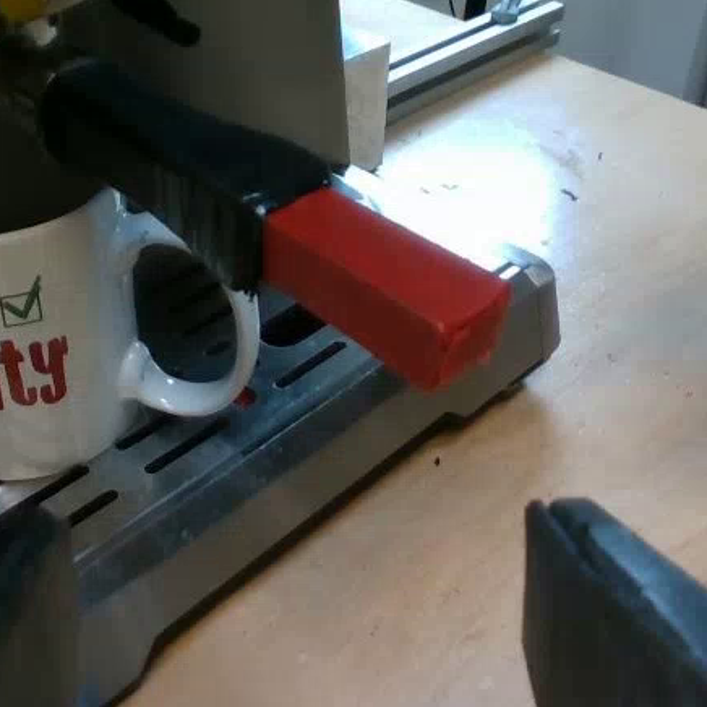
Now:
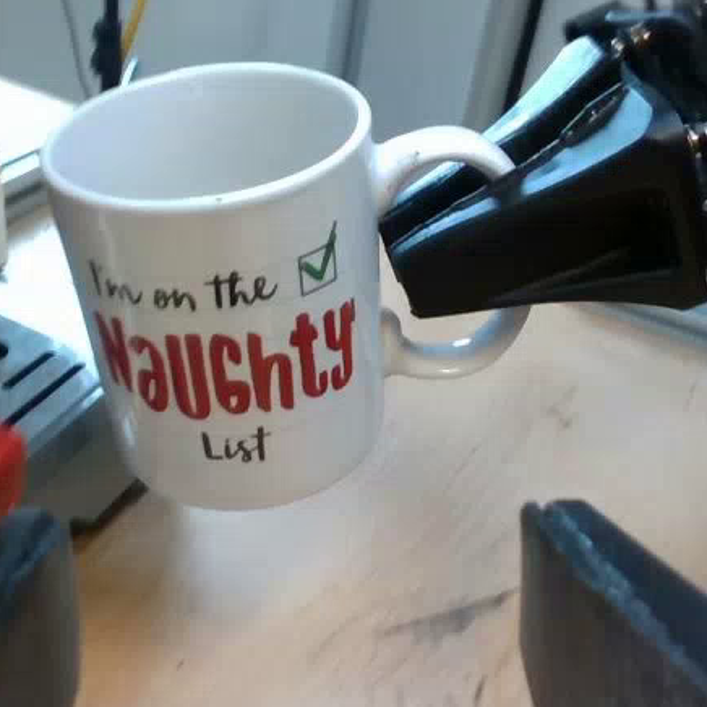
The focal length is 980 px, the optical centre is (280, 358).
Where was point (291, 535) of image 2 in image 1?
[672, 465]
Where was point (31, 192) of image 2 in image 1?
[407, 96]
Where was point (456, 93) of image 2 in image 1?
out of view
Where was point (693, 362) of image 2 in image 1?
out of view
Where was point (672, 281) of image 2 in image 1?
out of view
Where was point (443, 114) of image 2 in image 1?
out of view
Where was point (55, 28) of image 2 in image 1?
out of view
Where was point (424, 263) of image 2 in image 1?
out of view
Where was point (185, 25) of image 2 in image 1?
out of view
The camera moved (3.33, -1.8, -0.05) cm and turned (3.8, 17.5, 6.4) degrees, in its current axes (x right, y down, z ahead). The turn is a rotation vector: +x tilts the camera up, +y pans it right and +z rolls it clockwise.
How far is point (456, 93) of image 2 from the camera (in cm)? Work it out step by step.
In image 1: out of view, so can't triangulate
Depth ≈ 134.5 cm
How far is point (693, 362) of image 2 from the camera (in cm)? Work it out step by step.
In image 1: out of view, so can't triangulate
Depth ≈ 58.8 cm
